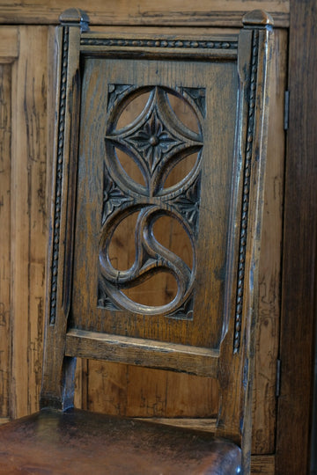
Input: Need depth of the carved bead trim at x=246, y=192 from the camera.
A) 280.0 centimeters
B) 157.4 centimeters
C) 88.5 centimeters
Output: B)
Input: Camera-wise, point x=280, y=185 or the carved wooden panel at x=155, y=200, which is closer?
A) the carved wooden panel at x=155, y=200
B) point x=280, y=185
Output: A)
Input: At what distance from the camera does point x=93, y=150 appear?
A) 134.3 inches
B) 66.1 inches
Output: B)
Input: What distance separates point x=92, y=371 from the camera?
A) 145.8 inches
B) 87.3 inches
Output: B)
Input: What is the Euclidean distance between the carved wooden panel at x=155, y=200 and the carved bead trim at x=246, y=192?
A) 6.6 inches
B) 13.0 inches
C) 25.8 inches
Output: A)
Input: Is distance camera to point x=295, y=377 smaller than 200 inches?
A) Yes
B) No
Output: A)
